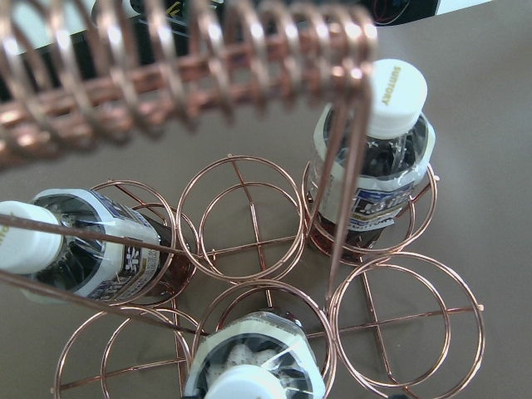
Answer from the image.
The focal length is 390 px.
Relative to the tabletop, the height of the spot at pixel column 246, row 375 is 20.1 cm.
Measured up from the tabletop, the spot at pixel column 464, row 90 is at 0.0 cm.
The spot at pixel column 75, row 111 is 28.7 cm above the tabletop.
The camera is 36.0 cm above the tabletop.
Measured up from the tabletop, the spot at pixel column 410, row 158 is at 16.8 cm.
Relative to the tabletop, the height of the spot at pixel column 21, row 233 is 21.8 cm.
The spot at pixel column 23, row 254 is 21.5 cm above the tabletop.
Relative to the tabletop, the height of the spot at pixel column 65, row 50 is 28.6 cm.
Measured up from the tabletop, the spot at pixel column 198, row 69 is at 28.0 cm.
